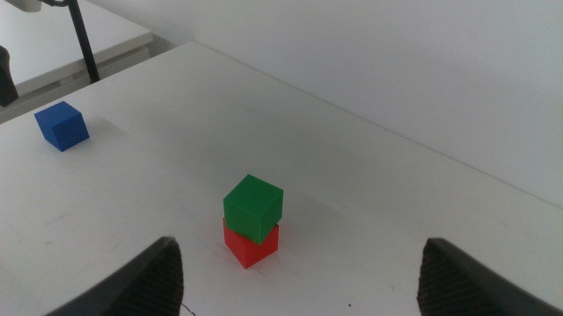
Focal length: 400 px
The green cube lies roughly 33.2 cm from the fingertips.
